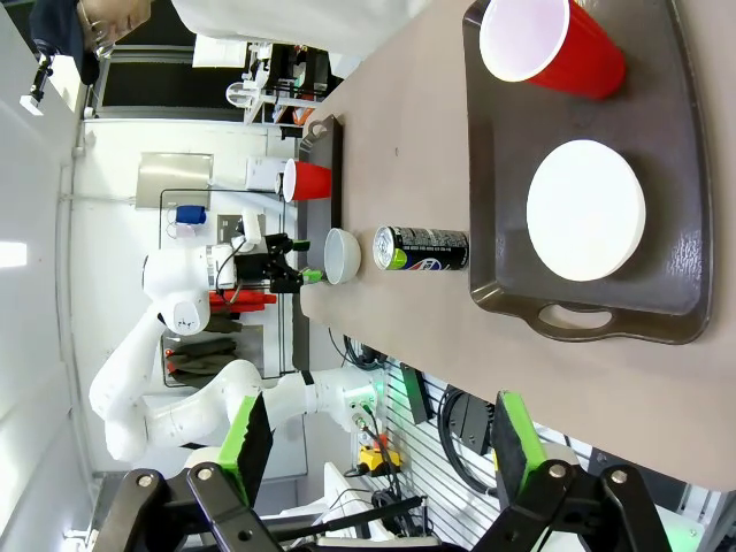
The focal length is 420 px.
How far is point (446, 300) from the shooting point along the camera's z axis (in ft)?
1.906

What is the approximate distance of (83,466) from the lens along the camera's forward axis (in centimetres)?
312.1

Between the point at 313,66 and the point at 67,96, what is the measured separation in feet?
7.523

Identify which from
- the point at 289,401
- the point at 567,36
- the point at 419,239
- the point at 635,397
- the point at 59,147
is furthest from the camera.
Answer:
the point at 59,147

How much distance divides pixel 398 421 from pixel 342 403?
18.5cm

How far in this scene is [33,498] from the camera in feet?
6.970

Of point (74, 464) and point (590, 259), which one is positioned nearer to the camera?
point (590, 259)

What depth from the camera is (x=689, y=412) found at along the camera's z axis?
0.252 metres

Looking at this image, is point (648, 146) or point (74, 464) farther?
point (74, 464)

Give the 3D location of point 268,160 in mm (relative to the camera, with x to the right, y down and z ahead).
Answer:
(-839, -1161, 3610)

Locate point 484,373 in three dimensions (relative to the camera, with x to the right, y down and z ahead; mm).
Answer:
(155, 106, 507)

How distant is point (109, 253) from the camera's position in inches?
132.17

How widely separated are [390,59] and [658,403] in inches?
27.04

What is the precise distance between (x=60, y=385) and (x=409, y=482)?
3389 mm

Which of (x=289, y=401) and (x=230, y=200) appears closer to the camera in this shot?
(x=289, y=401)

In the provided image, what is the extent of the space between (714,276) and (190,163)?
394.8 cm

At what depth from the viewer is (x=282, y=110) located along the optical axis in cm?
338.4

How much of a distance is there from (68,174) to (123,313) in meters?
1.398

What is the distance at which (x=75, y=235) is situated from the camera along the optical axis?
3.235 m

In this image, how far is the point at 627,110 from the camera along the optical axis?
0.954 ft

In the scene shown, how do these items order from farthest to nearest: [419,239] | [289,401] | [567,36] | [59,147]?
[59,147] > [289,401] > [419,239] > [567,36]

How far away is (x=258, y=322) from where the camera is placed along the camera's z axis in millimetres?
3721

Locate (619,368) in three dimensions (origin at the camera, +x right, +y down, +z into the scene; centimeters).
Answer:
(23.1, 7.1, 32.3)
